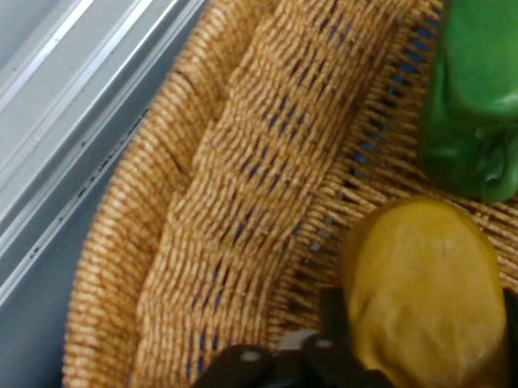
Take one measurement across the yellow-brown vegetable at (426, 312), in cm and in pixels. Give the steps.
Real size ≈ 3.8 cm
Edge pixels: (350, 325), (503, 300)
Size in the image = √((503 − 350)² + (325 − 300)²) = 155 px
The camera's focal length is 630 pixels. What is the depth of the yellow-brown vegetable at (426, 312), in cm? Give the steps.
Depth = focal length × real size / size in the image = 630 × 3.8 / 155 = 15.4 cm
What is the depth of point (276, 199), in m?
0.239
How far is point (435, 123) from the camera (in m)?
0.203
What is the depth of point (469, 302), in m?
0.157
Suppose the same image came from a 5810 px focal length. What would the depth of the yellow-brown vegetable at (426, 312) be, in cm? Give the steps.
Depth = focal length × real size / size in the image = 5810 × 3.8 / 155 = 142.4 cm
